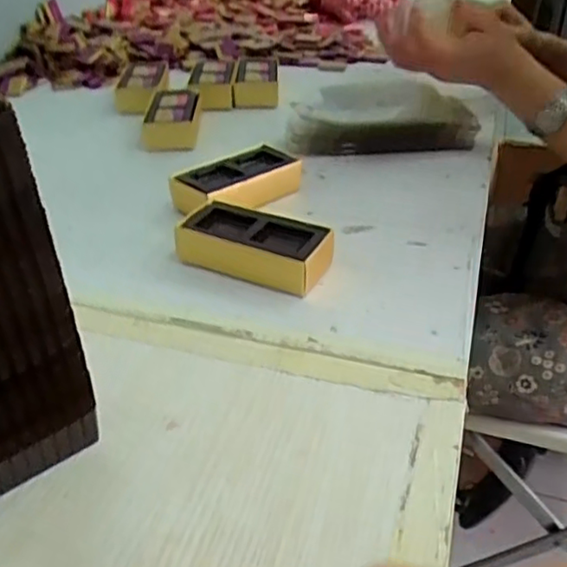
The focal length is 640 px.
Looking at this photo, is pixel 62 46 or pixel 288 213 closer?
pixel 288 213

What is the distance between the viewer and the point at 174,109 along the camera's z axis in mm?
734

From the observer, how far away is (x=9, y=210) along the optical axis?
26.7 centimetres

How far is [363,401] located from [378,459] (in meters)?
0.05

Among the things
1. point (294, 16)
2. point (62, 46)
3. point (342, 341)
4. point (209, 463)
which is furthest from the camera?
point (294, 16)

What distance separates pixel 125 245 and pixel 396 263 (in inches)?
8.96

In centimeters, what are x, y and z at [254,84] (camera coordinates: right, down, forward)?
(-3.7, -24.9, 80.9)

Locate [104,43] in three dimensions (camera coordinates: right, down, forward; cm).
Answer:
(-27.1, -36.3, 97.8)

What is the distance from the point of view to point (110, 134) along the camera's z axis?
28.74 inches

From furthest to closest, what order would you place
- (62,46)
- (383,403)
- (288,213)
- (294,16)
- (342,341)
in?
(294,16) > (62,46) > (288,213) > (342,341) > (383,403)

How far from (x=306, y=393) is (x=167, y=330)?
0.380 feet

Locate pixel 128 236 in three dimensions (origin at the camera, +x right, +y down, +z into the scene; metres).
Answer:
(-0.135, -0.041, 0.559)

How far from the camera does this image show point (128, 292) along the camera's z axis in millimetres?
478

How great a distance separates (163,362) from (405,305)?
18.3 centimetres

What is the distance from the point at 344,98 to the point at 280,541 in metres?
0.54

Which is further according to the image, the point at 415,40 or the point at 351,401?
the point at 415,40

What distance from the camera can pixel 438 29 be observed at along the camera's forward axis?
591 millimetres

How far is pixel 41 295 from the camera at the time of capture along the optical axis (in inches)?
11.62

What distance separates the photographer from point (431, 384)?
1.319 ft

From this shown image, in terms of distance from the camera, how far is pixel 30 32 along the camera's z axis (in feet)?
3.21

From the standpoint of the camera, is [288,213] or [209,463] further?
[288,213]

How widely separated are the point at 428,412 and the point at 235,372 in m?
0.12

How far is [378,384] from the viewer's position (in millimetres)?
403
